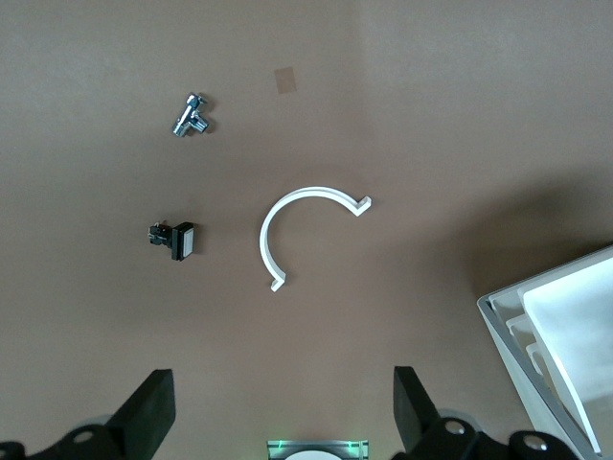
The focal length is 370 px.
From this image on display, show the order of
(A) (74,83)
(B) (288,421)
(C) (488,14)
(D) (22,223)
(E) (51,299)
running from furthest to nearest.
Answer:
(B) (288,421), (E) (51,299), (D) (22,223), (A) (74,83), (C) (488,14)

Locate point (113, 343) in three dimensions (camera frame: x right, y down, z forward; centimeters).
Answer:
(-34.0, 19.0, 63.9)

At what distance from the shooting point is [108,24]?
46.0 cm

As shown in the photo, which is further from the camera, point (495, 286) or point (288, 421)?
point (288, 421)

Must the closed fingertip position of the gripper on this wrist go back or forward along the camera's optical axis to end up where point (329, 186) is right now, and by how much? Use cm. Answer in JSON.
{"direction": "forward", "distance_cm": 35.8}

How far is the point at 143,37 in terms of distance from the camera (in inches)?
18.26

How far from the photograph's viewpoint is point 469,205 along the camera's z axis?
0.524 meters

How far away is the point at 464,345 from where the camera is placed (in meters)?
0.609

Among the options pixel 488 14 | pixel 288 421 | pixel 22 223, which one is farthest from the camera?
pixel 288 421

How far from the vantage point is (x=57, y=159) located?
526 millimetres

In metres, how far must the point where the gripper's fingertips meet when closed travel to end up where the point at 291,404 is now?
0.564

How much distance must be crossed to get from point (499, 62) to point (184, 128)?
16.14 inches

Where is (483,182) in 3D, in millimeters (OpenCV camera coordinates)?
(240, -71, 511)

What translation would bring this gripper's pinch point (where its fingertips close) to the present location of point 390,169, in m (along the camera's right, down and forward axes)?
(0.121, -0.152, 0.346)

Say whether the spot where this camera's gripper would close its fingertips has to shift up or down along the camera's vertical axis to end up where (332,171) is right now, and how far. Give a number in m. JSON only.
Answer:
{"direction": "up", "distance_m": 0.150}

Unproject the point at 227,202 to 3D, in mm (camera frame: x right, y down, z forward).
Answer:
(-119, -46, 538)

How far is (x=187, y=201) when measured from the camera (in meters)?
0.540

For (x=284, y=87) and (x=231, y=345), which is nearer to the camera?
(x=284, y=87)

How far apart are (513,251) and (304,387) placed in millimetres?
412

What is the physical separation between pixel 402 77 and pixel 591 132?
0.852 ft

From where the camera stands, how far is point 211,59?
18.49 inches

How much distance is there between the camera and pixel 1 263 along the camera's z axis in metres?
0.592

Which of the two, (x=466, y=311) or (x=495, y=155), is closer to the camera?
(x=495, y=155)

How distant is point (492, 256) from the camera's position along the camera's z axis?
1.805 ft

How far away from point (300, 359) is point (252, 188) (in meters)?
0.306

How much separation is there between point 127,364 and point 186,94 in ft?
1.564

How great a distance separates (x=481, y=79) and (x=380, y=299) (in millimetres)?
338
